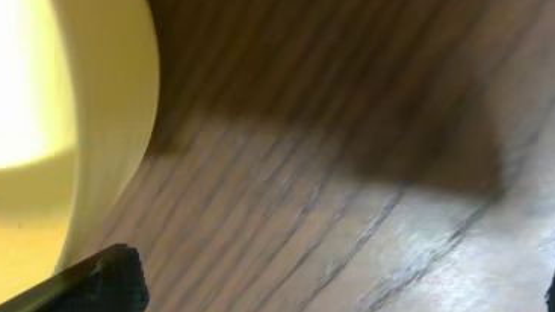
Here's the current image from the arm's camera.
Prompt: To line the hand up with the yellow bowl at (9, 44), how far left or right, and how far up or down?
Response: Left by 81 millimetres and up by 36 millimetres

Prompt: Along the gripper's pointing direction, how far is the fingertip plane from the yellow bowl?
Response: 43 millimetres

